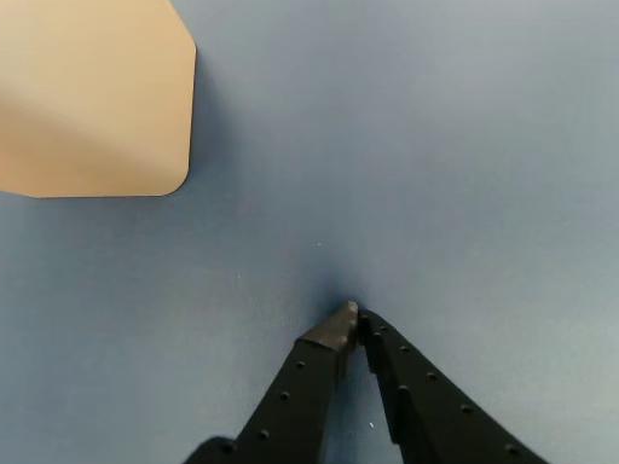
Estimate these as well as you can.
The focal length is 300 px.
the surface at (259, 245) observed depth: 0.162 metres.
depth reading for the surface at (232, 183): 0.167 metres.
estimated depth of the surface at (289, 239): 0.161 metres.
viewer distance to the surface at (300, 226): 0.161 metres.
the surface at (238, 167) to the surface at (242, 170) dist: 0.003 metres.
measured distance the surface at (259, 245) to the surface at (235, 190): 0.035 metres.
3D dist the surface at (300, 226) to the surface at (232, 183): 0.047 metres.
